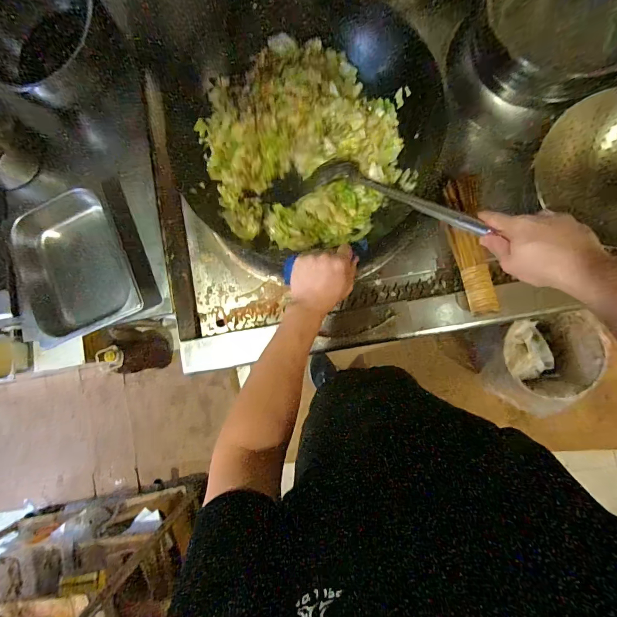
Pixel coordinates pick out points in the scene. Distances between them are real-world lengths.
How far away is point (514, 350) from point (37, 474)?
6.315 ft

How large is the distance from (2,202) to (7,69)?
29.1 centimetres

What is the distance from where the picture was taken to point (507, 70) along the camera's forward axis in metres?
0.73

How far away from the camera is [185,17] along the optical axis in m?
0.61

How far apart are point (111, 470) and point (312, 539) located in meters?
1.43

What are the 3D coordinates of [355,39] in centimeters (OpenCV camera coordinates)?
(8.2, -49.3, 65.7)

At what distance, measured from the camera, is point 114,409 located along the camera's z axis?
5.123 ft

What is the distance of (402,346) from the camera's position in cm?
147.0

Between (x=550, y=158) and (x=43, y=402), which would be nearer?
(x=550, y=158)

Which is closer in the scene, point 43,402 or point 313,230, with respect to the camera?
point 313,230

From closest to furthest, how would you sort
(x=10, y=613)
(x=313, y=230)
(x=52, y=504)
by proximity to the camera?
(x=313, y=230), (x=10, y=613), (x=52, y=504)

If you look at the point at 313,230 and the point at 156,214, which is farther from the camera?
the point at 156,214

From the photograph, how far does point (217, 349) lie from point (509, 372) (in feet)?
3.03

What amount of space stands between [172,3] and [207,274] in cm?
50.4

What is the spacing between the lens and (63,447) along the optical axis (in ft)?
4.85

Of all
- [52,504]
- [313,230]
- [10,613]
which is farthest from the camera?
[52,504]

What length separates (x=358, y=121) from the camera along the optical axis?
0.69m

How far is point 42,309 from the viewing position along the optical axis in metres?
0.76

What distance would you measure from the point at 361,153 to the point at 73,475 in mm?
1720

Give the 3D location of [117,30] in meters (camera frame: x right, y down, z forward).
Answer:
(-0.396, -0.569, 0.698)

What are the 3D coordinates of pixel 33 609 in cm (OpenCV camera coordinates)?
(-63.4, 69.1, 74.6)

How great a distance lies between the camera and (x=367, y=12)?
65.3cm

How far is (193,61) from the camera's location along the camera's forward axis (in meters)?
0.64
